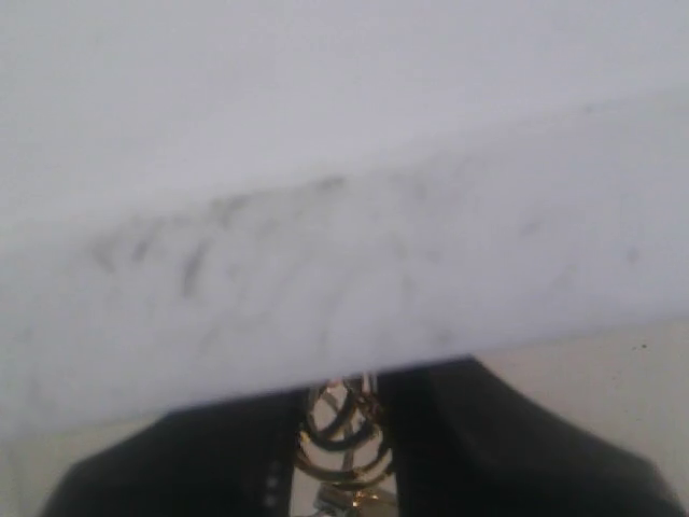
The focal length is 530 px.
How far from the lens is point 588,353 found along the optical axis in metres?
0.278

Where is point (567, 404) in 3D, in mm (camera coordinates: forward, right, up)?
(277, 117, -88)

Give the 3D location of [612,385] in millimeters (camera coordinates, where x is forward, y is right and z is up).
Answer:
(275, 139, -77)

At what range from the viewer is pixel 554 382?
0.910 ft

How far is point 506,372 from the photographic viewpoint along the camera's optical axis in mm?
281

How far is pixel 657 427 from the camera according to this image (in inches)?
10.76

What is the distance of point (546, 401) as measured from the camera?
277mm

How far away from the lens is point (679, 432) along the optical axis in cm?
27.3

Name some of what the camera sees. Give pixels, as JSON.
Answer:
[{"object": "blurred white drawer wall", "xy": [324, 270]}, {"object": "keys", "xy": [347, 446]}]

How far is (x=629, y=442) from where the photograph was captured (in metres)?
0.275

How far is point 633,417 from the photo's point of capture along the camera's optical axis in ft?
0.900
